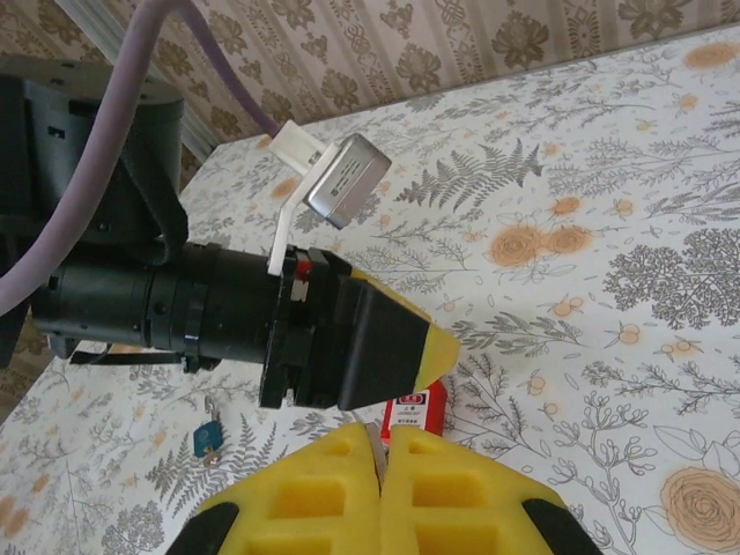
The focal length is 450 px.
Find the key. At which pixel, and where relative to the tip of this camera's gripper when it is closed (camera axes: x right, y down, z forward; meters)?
[208,438], offset (-0.147, 0.107, 0.303)

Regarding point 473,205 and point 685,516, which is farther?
point 473,205

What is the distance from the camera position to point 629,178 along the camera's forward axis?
1.230ft

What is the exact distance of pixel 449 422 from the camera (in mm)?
316

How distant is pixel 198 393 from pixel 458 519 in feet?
1.47

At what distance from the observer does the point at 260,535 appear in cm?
5.8

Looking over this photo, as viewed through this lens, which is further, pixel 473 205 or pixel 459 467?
pixel 473 205

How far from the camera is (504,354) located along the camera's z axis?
32.9cm

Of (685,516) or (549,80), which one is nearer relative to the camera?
(685,516)

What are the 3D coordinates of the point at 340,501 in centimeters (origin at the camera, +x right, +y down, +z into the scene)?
(-0.5, 3.3, 6.6)

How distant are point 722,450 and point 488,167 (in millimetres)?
314

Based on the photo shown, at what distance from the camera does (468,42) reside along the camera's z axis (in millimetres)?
575

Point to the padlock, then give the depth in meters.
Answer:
(419,406), 0.314 meters

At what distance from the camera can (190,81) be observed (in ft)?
2.67

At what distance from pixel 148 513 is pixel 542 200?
0.44 meters

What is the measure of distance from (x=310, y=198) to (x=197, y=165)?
81.1 centimetres

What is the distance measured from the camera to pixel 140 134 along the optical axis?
168 mm

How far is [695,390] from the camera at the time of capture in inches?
10.24

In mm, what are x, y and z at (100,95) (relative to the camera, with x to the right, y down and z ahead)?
(-99, -66, 162)
